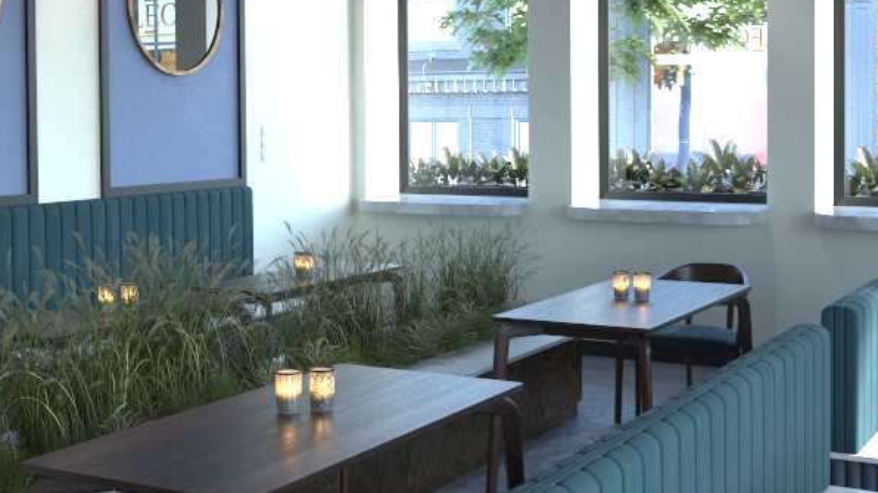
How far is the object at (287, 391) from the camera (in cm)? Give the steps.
Edges: (288, 368), (288, 415)
Physical size: about 13.6 cm
Size in the image = 415 - 368 = 47 px
Focal length: about 1310 px
Depth = focal length * physical size / size in the image = 1310 * 13.6 / 47 = 379.1 cm
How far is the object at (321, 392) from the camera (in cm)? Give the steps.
Edges: (321, 366), (323, 413)
Physical size: about 13.5 cm
Size in the image = sqrt((323 - 321)^2 + (413 - 366)^2) = 47 px
Depth = focal length * physical size / size in the image = 1310 * 13.5 / 47 = 376.3 cm
